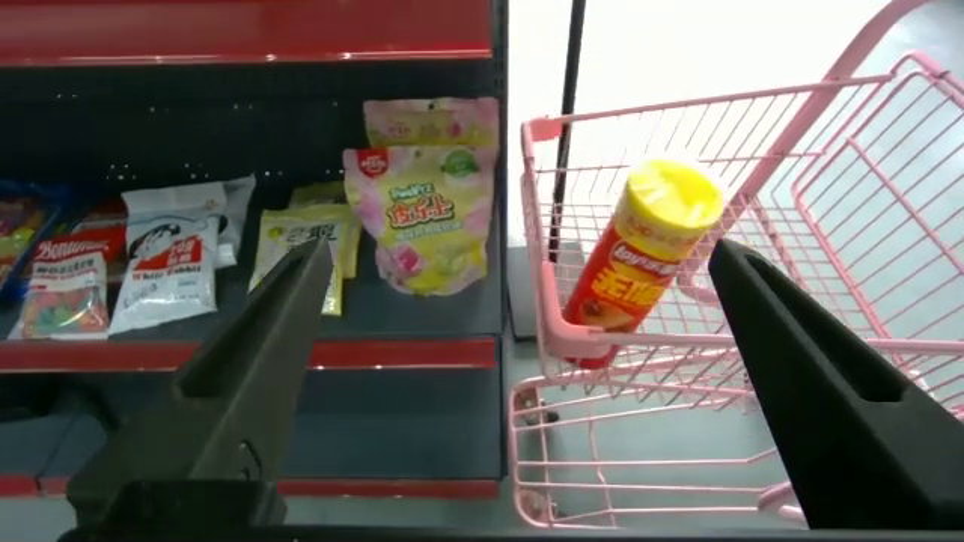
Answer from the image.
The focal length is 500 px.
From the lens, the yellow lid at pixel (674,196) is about 0.329 m away.
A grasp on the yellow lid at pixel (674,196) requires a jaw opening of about 0.062 m.
